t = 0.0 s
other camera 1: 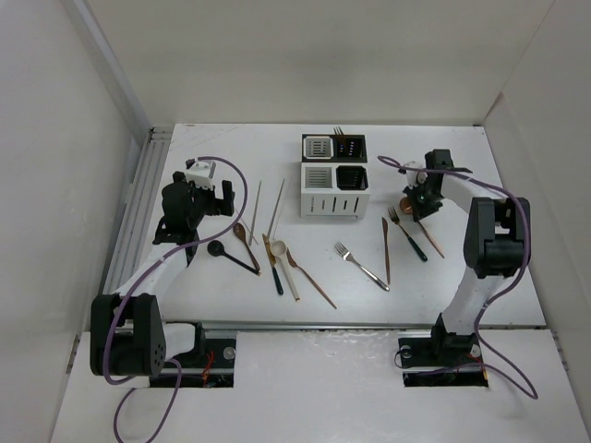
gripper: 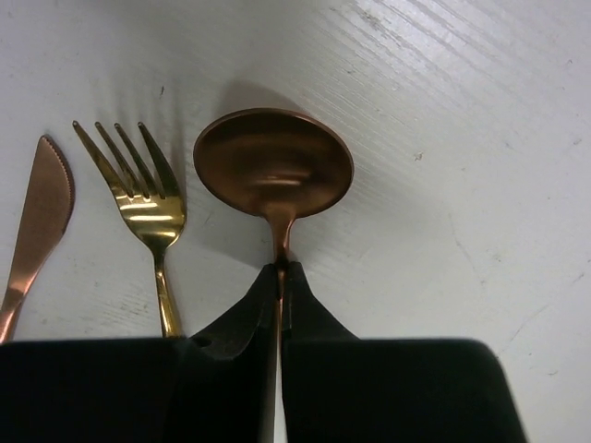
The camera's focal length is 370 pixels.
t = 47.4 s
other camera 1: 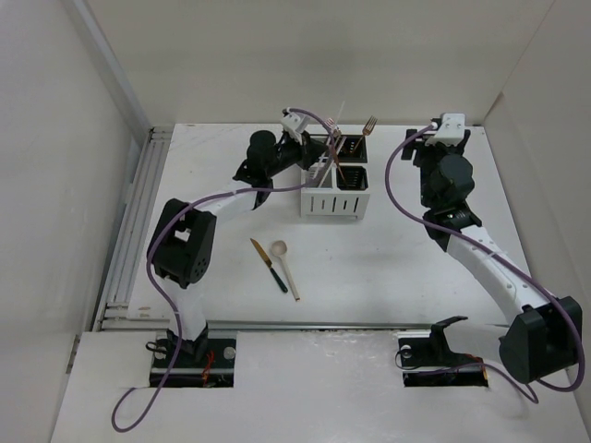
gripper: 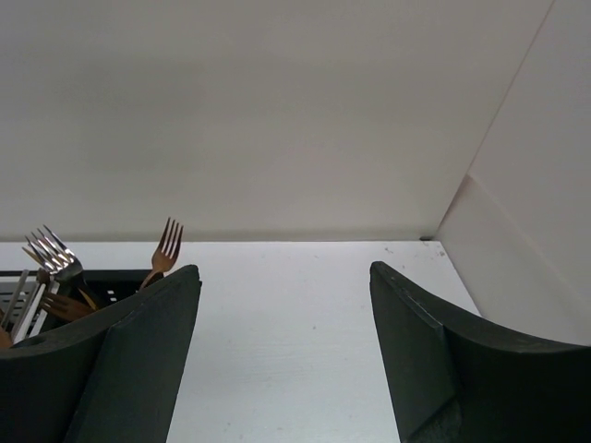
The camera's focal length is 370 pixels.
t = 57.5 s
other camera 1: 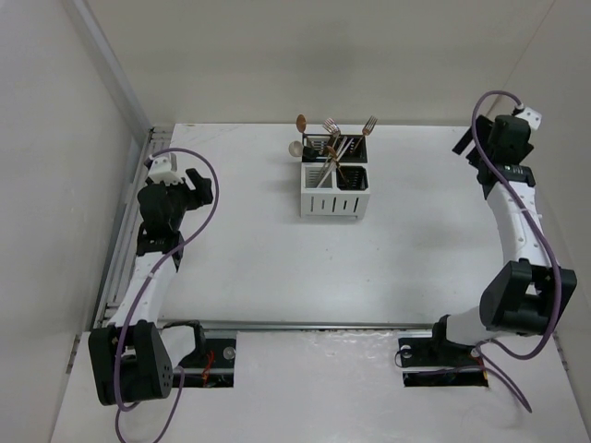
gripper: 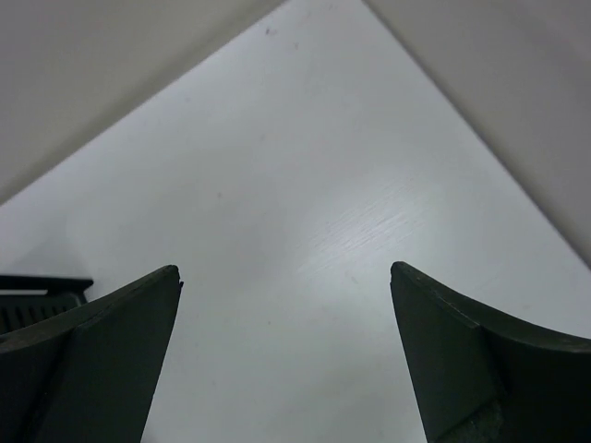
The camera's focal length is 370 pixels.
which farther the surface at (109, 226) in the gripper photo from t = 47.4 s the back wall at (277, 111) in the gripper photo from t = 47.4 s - the surface at (109, 226) in the gripper photo from t = 47.4 s
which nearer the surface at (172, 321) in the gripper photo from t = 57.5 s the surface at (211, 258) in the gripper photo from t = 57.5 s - the surface at (172, 321) in the gripper photo from t = 57.5 s
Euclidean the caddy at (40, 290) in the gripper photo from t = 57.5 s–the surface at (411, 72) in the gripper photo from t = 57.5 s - 18.2 in
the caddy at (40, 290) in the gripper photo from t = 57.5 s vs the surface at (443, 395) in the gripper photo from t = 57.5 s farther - the caddy at (40, 290) in the gripper photo from t = 57.5 s
